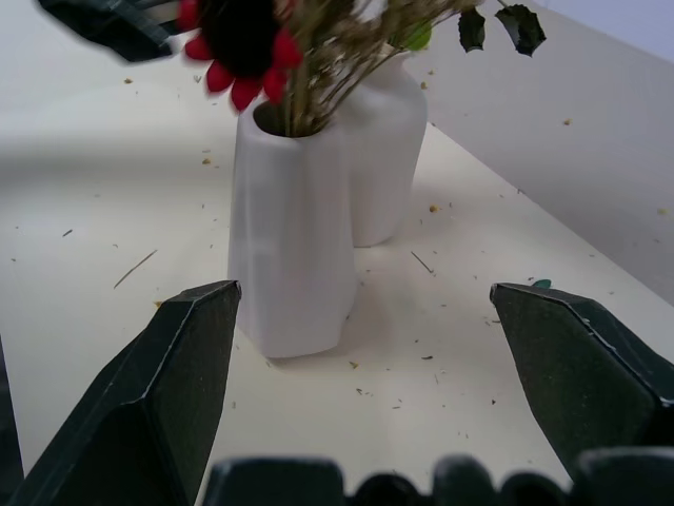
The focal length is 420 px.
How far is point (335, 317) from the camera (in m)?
0.23
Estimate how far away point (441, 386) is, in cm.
24.5
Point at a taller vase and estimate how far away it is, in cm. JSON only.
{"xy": [291, 245], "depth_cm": 18.0}
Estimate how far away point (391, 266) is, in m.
0.30
